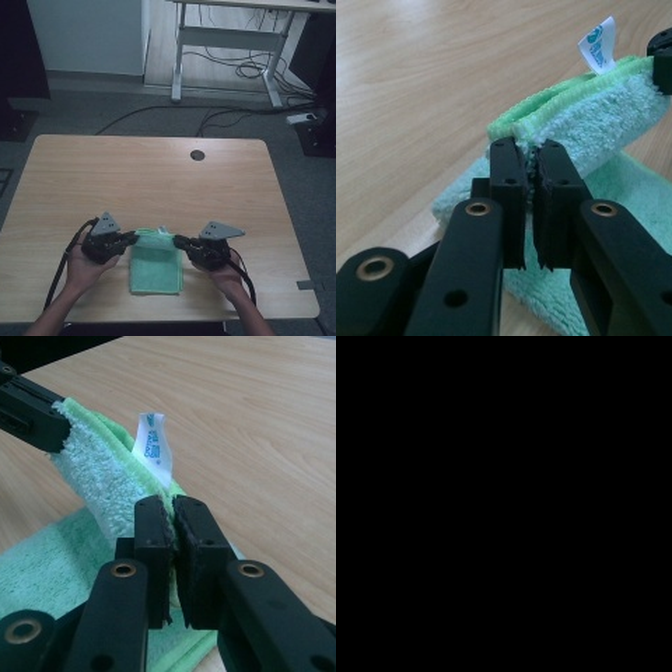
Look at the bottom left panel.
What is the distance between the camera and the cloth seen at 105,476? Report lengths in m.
Around 0.120 meters.
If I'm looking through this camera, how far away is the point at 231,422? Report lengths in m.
0.304 meters from the camera.
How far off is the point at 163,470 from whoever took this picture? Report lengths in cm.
10.7 centimeters.
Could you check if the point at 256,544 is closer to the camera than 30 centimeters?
Yes.
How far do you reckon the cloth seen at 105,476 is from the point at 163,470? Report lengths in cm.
It's about 2.6 centimeters.
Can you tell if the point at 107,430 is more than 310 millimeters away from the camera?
No.
